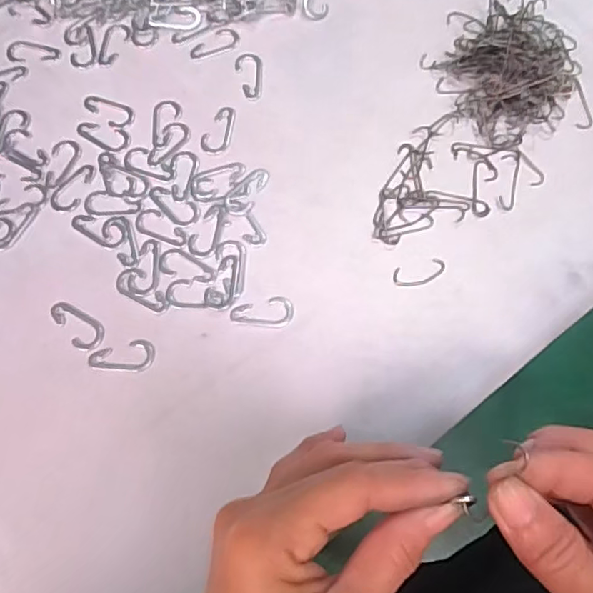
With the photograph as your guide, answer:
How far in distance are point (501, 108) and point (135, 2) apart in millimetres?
266

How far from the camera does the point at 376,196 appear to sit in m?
0.367

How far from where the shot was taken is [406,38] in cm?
40.6

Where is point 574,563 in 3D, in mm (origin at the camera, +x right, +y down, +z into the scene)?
(87, 83, 178)

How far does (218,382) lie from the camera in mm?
328

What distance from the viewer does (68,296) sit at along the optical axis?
34.5cm

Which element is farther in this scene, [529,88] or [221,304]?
[529,88]

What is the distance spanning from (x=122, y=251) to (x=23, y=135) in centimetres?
10.9

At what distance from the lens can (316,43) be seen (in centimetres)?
40.5

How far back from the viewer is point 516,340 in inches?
13.26

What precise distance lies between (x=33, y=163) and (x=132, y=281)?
108 mm

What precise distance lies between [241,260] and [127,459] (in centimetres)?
13.2

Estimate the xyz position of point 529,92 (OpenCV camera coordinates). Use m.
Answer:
(0.156, -0.137, 0.383)

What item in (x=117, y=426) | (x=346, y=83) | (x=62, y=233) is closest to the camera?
(x=117, y=426)

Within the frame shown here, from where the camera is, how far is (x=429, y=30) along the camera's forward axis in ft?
1.333

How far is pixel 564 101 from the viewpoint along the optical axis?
0.387 metres

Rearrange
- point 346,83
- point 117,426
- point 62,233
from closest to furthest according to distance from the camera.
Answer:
point 117,426 < point 62,233 < point 346,83

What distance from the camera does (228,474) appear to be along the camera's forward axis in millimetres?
309

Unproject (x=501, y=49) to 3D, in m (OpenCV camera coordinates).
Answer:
(0.136, -0.164, 0.379)

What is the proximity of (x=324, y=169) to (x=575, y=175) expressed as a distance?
0.166 m

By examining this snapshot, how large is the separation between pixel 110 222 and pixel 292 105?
0.476 ft

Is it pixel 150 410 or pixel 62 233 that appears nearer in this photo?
pixel 150 410
